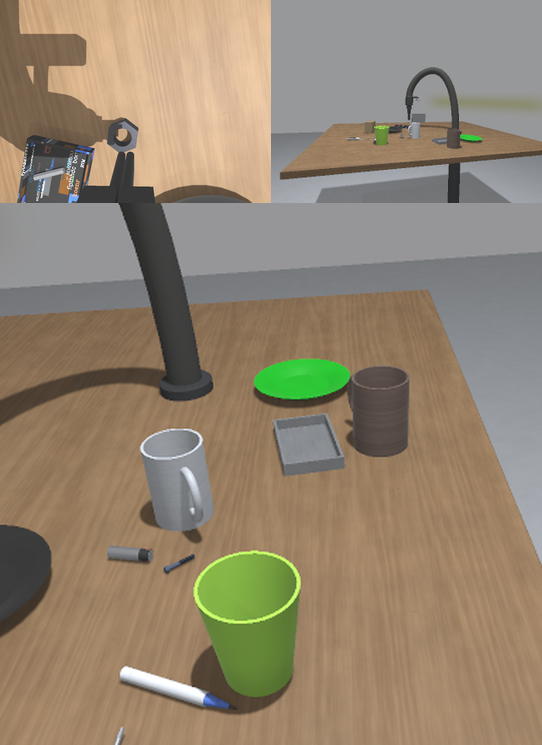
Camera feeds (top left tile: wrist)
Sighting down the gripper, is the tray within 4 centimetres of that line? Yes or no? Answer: No
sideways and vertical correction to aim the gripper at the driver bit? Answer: Left by 9.5 centimetres / down by 4.6 centimetres
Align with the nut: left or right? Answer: Left
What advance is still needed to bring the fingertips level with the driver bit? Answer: Approximately 7.4 centimetres
